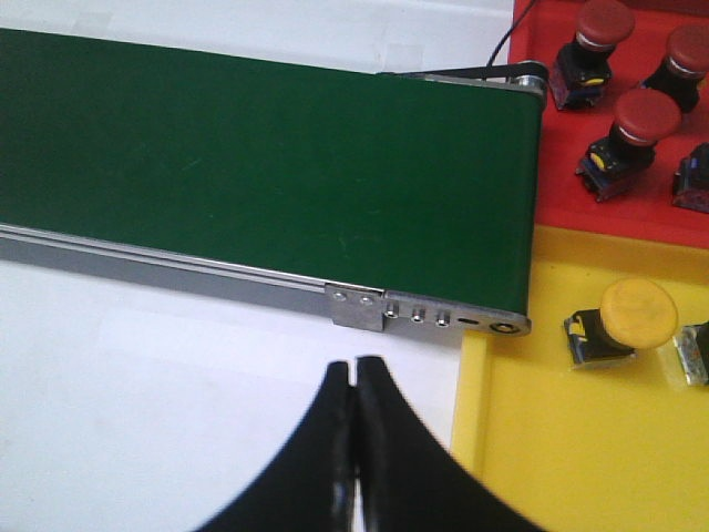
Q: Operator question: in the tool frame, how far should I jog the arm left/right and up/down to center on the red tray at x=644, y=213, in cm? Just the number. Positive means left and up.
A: [-20.1, -3.8]
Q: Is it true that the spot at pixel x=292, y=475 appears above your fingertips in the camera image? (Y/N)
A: N
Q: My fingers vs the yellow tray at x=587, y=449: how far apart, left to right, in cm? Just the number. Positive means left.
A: -13.6
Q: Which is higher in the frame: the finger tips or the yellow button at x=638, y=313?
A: the yellow button at x=638, y=313
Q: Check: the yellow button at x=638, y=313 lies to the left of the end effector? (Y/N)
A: N
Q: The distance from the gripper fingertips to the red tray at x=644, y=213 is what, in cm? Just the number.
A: 34.3
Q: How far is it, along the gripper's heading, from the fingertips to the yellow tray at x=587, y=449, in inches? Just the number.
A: 6.6
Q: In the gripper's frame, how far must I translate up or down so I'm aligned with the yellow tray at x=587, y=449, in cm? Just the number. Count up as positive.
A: -15.2
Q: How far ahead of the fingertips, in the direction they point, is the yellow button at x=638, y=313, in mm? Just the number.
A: 156
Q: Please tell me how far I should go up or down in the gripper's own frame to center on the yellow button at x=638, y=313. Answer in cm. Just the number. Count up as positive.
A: -5.6
